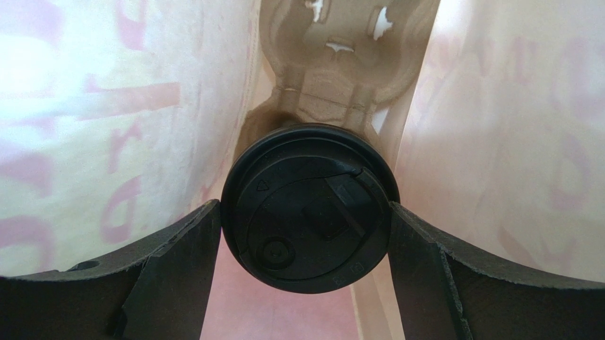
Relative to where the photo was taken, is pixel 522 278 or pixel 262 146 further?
pixel 262 146

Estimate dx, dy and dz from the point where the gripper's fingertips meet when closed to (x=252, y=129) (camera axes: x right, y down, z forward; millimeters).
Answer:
(-42, -53, 90)

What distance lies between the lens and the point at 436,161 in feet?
0.78

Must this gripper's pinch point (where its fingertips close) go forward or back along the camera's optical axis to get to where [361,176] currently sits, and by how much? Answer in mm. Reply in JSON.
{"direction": "back", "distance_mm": 22}

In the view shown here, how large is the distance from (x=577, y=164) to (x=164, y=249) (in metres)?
0.23

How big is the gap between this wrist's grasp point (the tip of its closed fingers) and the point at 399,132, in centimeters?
11.8

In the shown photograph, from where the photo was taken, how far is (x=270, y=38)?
21.2 cm

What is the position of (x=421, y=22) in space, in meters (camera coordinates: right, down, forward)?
(0.075, -0.098, 0.199)

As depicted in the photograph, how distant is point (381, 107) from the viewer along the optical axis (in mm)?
222

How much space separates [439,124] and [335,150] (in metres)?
0.13

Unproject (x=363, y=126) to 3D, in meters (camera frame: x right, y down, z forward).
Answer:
(0.041, -0.034, 0.225)

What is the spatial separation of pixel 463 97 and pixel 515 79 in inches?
1.28

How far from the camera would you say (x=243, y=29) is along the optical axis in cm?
21.4

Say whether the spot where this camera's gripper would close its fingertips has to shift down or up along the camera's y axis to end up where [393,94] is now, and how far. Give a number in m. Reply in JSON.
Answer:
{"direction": "up", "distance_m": 0.075}

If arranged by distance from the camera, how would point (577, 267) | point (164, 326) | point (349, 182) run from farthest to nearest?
1. point (577, 267)
2. point (349, 182)
3. point (164, 326)

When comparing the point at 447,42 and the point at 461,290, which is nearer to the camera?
the point at 461,290

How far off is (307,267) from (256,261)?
0.94 inches

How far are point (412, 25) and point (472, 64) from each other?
5.0 cm

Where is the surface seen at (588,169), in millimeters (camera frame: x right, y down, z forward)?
(167, -2, 180)

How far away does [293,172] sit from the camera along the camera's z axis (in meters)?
0.13

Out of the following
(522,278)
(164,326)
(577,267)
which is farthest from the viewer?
(577,267)

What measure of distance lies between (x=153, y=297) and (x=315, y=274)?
0.08 meters

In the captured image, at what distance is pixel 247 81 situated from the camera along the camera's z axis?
9.11 inches

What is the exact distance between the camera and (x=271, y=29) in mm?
208

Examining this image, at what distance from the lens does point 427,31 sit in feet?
0.66

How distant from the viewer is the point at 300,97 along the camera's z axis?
0.22 metres

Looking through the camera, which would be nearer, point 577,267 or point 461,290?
point 461,290
